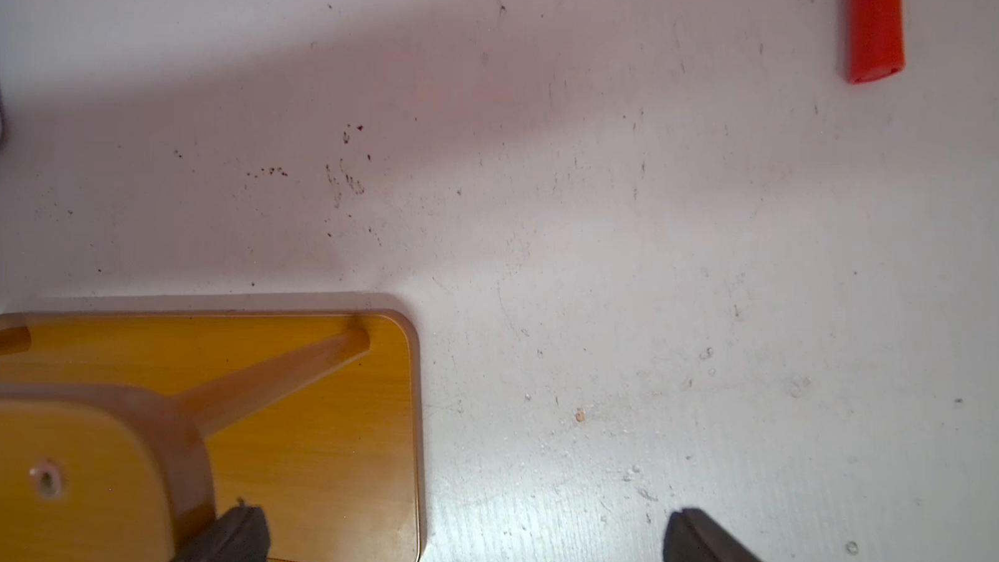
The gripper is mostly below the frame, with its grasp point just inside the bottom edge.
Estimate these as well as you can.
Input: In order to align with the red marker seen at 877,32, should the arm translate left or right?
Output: Right
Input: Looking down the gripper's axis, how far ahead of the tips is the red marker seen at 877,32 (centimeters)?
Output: About 12.3 cm
